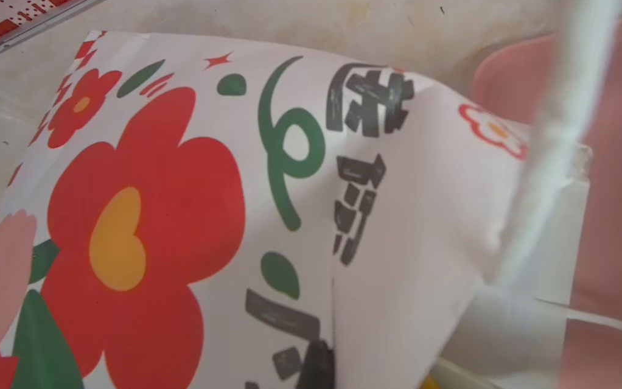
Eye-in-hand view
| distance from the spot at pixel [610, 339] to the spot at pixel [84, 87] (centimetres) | 30 |
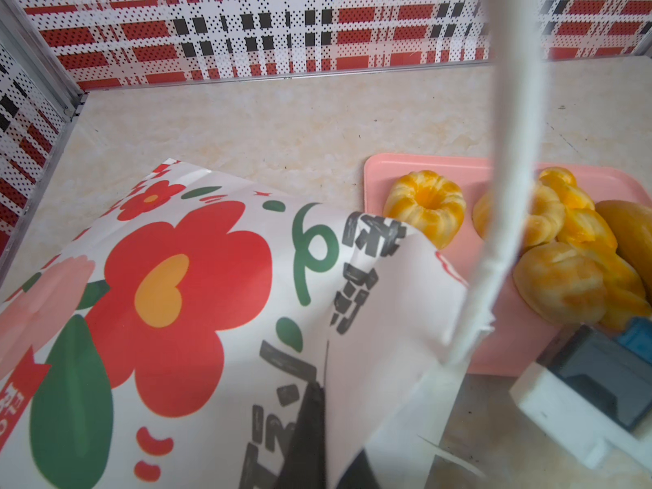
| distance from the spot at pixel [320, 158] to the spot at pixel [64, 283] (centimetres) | 31 |
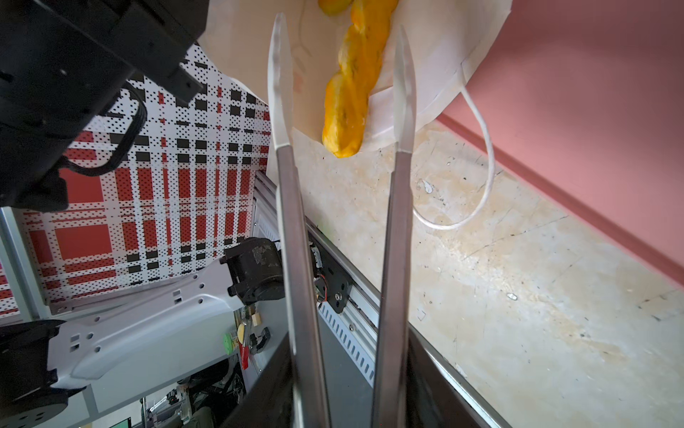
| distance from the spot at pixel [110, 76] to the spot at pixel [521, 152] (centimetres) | 28 |
